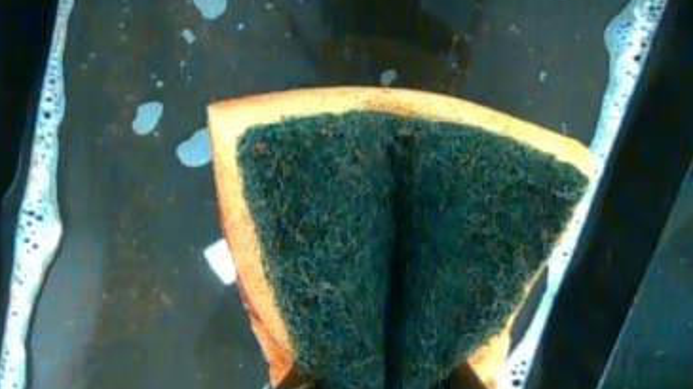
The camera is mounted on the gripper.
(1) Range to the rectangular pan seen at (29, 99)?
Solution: About 18.6cm
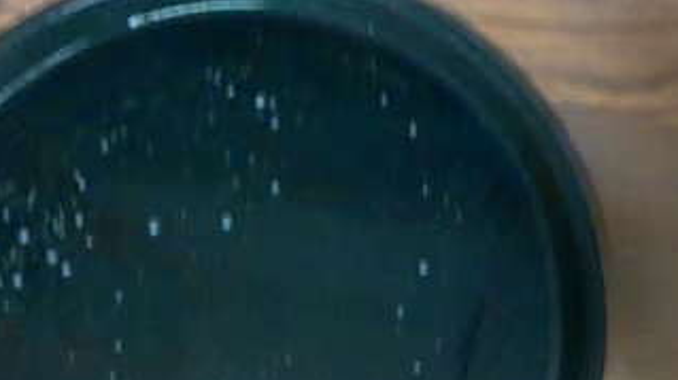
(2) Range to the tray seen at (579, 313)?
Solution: About 28.8cm
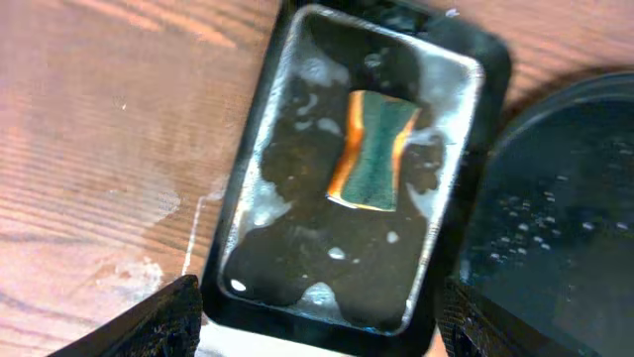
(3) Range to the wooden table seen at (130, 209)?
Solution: About 26.1cm
